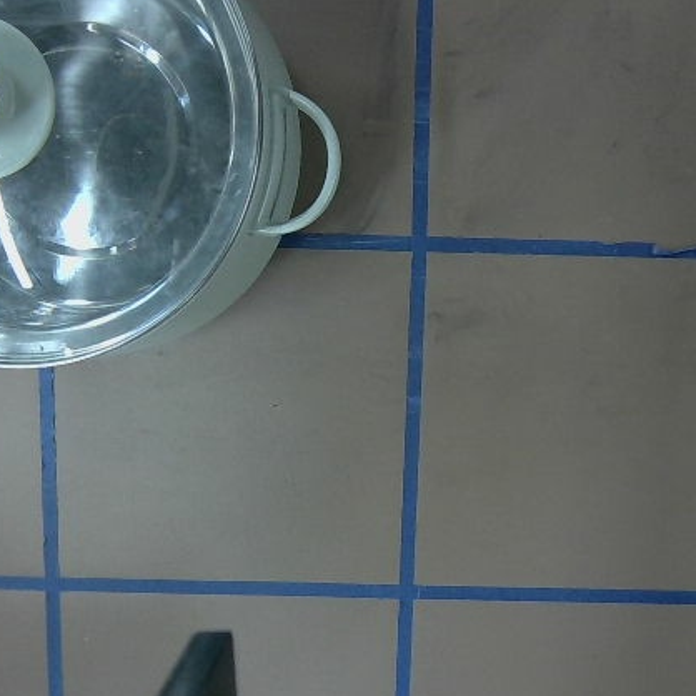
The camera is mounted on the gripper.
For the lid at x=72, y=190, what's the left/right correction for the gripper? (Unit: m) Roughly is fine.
0.19 m left
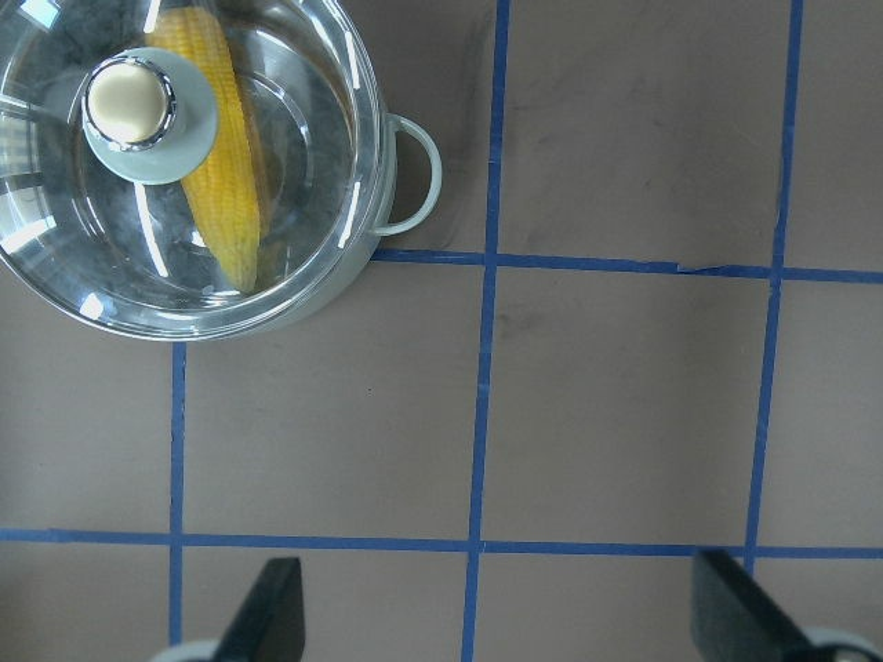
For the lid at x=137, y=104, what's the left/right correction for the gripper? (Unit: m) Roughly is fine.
0.16 m left
